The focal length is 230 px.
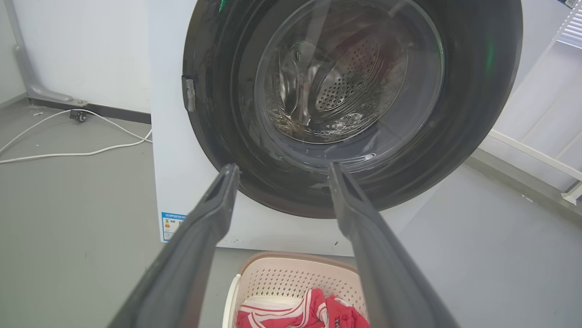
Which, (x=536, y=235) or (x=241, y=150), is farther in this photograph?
(x=536, y=235)

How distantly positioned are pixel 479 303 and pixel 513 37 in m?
0.796

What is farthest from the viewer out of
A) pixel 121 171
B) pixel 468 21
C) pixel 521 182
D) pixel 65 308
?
pixel 521 182

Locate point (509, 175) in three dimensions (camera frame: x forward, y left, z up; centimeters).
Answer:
(137.2, -134.4, -7.3)

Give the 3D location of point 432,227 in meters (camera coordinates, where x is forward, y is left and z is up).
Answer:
(0.944, -0.580, -0.262)

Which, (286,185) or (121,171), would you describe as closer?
(286,185)

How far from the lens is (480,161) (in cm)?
145.0

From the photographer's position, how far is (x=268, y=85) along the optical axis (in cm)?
39.1

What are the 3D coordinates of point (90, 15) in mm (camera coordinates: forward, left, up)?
(758, 720, 531)

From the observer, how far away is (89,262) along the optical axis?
536 millimetres

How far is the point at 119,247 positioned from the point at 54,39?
84.7 centimetres

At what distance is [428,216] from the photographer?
3.266ft

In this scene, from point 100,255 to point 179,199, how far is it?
0.281m

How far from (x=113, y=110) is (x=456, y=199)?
1682 millimetres

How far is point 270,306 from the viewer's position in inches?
21.61

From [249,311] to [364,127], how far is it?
48.3cm

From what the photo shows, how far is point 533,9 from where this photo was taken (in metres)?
0.346

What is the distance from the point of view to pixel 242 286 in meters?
0.490

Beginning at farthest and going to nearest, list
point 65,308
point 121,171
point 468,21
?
point 121,171
point 65,308
point 468,21

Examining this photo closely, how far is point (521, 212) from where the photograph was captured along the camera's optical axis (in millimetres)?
1200

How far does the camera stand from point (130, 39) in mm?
825

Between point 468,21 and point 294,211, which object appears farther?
point 294,211

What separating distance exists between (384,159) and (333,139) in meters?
0.109
